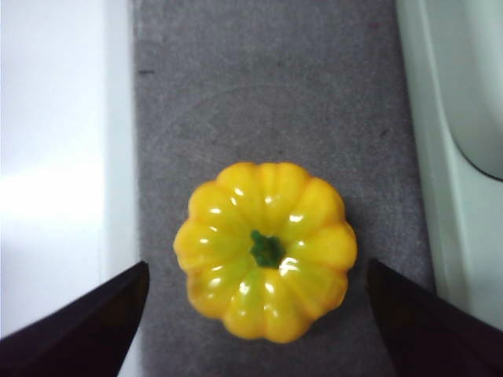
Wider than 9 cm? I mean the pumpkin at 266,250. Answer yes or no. No
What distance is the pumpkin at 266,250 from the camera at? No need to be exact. 13 cm from the camera.
